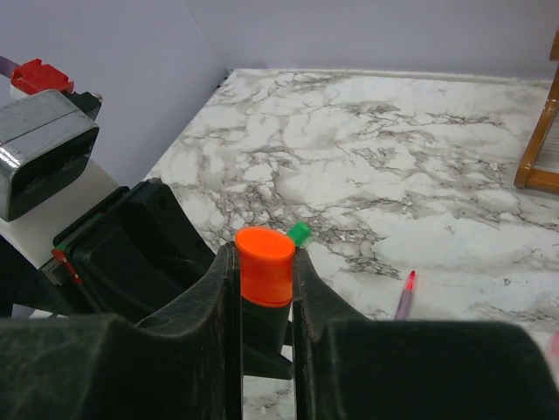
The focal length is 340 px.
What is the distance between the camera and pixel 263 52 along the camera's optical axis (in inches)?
29.10

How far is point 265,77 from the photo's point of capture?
0.739 meters

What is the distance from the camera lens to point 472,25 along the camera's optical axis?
46.3 cm

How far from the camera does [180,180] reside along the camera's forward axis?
0.656 metres

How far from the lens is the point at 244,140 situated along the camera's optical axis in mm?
646

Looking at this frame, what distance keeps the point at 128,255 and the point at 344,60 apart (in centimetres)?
59.4

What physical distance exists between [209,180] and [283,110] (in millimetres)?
192

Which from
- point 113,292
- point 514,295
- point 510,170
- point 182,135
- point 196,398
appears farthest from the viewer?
point 182,135

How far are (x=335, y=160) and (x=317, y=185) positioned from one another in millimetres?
50

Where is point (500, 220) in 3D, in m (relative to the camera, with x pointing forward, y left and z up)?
(0.382, -0.245, -0.009)

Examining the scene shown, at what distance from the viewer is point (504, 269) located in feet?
1.159

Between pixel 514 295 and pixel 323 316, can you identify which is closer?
pixel 323 316

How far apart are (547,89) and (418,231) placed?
10.51 inches

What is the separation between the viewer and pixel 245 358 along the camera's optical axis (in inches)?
7.09

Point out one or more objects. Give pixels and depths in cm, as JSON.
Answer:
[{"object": "small green cap", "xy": [299, 233], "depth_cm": 46.1}]

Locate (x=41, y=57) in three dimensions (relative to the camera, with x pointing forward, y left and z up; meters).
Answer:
(0.567, 0.404, 0.260)

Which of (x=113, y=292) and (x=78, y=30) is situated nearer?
(x=113, y=292)

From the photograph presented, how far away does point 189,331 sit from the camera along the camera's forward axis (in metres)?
0.064
